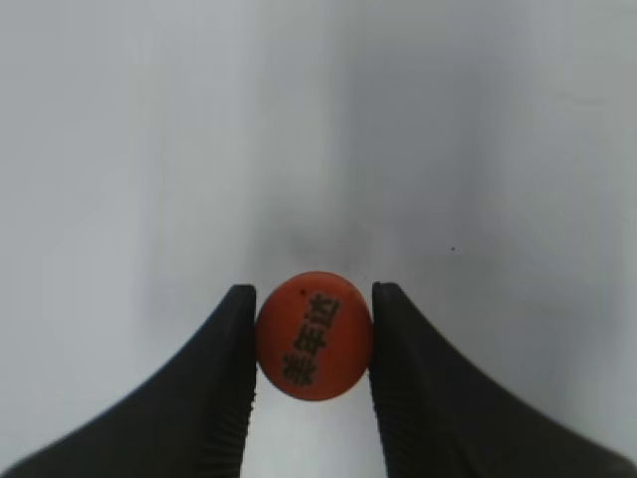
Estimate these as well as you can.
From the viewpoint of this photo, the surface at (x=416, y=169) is 14.7 centimetres away.
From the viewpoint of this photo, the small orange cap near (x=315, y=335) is 10.9 centimetres away.
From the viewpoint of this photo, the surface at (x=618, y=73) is 14.3 centimetres away.
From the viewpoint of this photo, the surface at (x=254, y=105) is 15.1 centimetres away.
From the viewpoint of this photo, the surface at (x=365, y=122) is 14.9 centimetres away.
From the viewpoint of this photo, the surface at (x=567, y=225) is 14.4 centimetres away.
